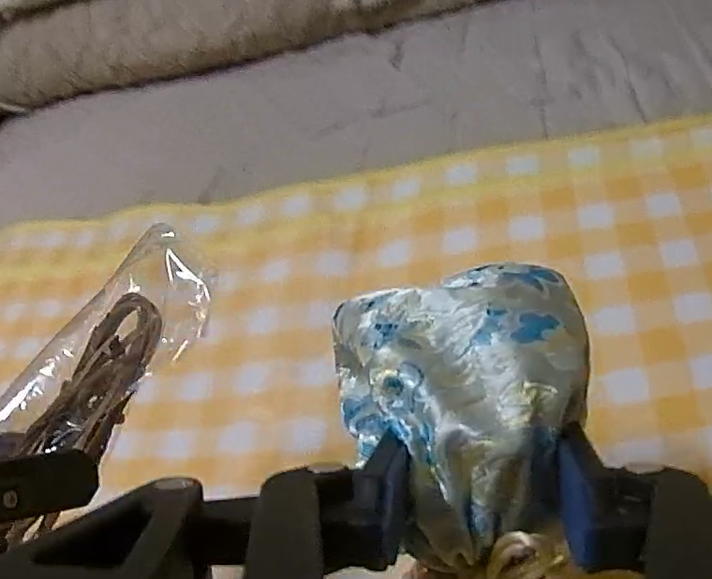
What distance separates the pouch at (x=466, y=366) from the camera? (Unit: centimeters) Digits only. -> 13.6
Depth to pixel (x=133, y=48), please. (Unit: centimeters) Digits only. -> 75.0
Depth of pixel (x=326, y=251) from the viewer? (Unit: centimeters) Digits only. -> 43.3
